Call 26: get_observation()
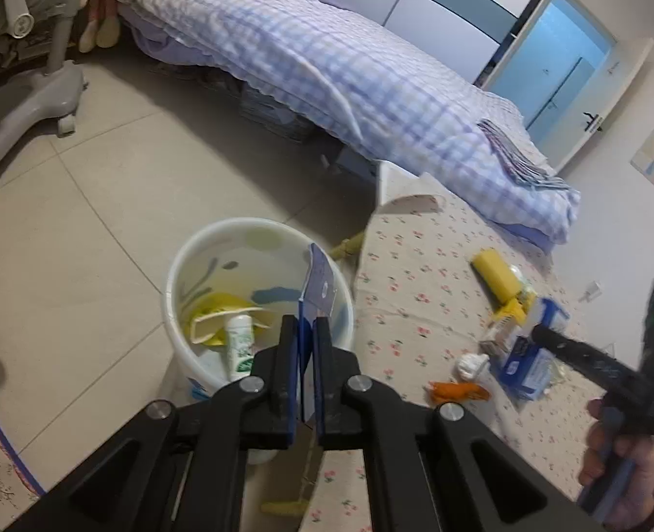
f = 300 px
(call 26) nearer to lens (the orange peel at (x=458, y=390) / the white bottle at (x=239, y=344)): The orange peel.
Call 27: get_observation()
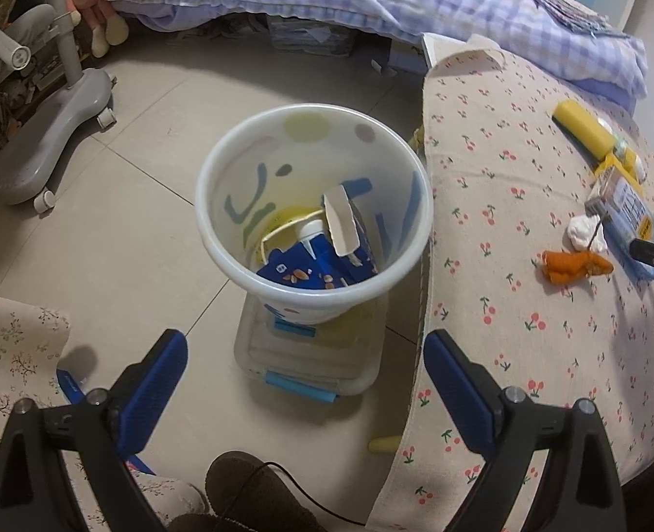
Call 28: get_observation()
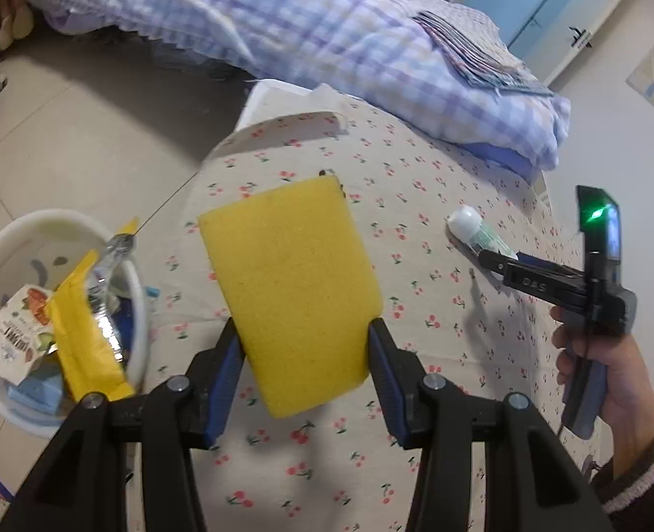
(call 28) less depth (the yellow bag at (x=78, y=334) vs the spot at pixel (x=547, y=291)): The yellow bag at (x=78, y=334).
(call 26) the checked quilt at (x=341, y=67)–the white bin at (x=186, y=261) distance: 0.555m.
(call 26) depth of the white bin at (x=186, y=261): 0.254m.
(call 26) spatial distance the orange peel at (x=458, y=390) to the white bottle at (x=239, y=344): 0.264m.
